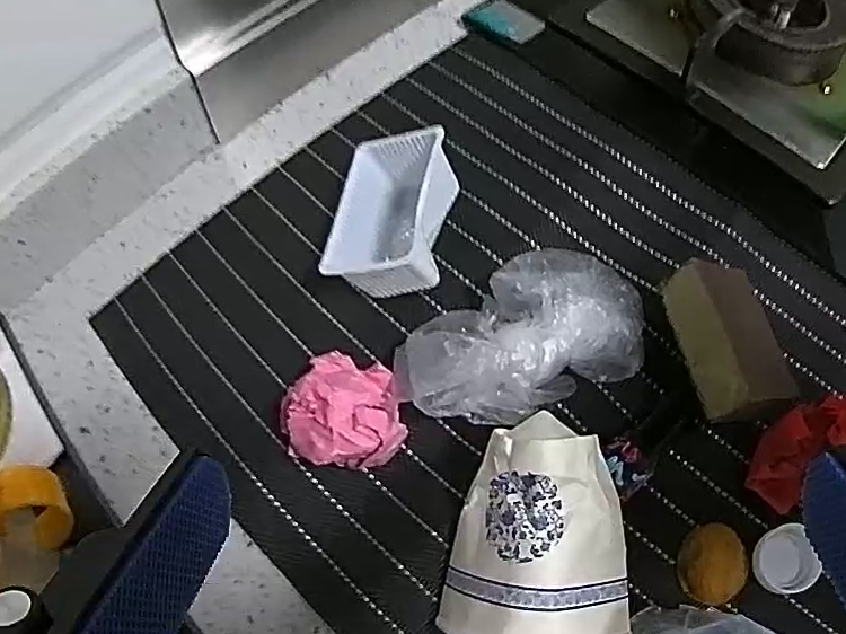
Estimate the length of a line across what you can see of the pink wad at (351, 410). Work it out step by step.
Physical size ~ 4.9 cm
Edge pixels: (282, 404), (397, 414)
Size in pixels = sqrt((397 - 282)**2 + (414 - 404)**2) = 115 px
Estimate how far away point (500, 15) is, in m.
0.449
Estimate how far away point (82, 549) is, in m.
0.073
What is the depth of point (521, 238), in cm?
36.4
